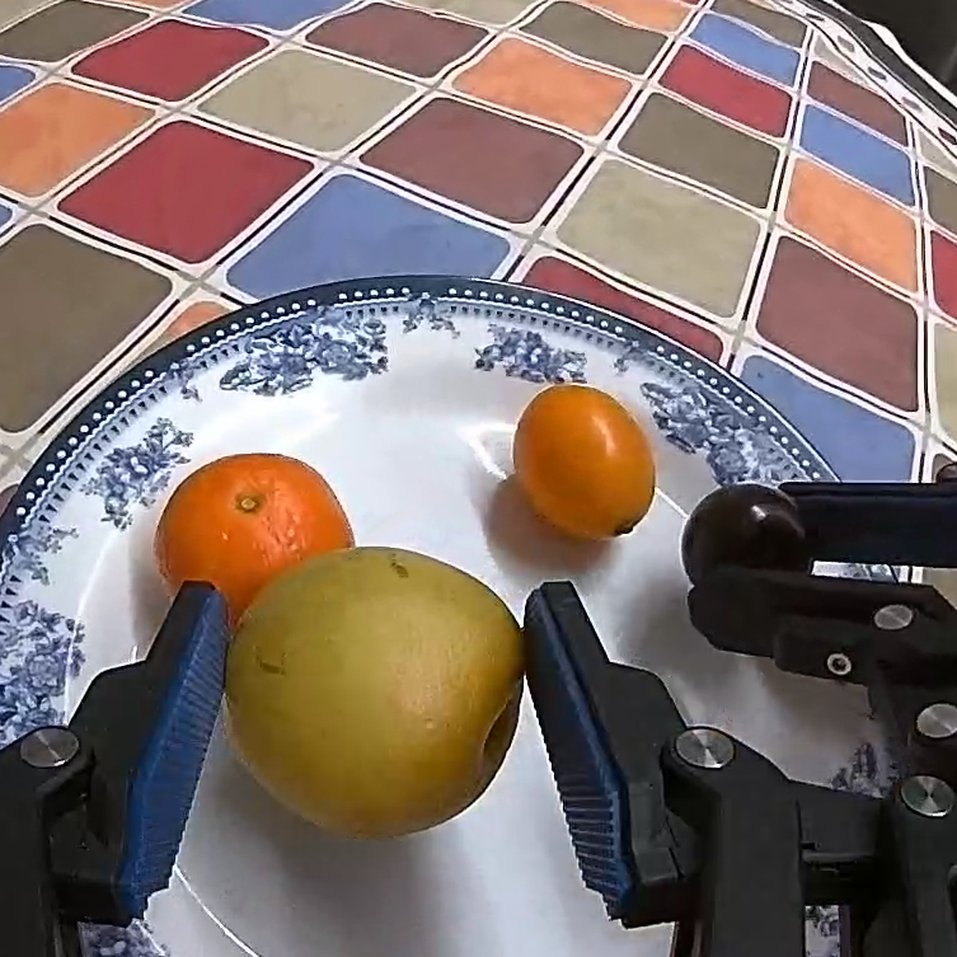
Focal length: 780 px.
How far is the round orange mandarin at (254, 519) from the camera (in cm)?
15.4
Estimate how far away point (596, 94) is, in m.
0.326
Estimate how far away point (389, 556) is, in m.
0.116
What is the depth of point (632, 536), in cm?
18.2
